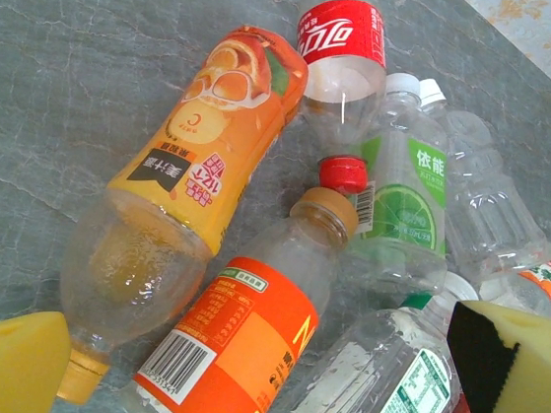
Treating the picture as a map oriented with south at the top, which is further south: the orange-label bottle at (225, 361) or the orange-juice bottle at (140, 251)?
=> the orange-juice bottle
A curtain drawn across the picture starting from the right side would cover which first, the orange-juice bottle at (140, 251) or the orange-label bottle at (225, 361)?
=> the orange-label bottle
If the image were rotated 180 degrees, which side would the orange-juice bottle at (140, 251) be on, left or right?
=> right
